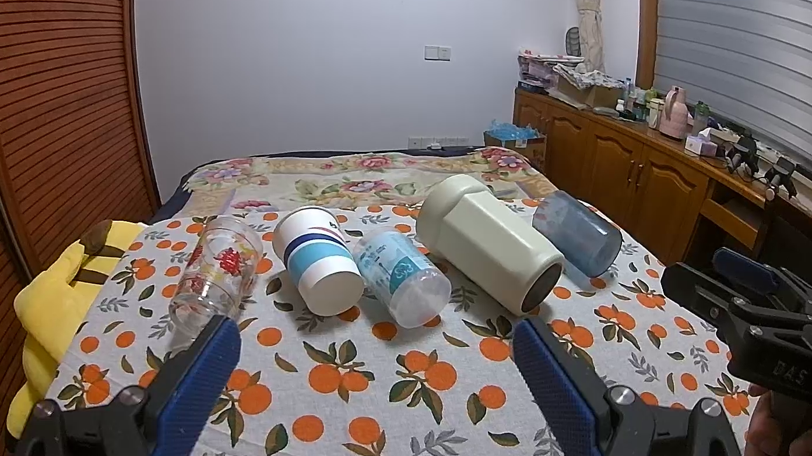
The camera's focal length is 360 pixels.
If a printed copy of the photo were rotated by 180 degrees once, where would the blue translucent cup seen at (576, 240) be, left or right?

left

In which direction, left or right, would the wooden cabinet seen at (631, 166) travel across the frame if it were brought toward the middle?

left

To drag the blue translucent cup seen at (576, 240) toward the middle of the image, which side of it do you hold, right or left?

left

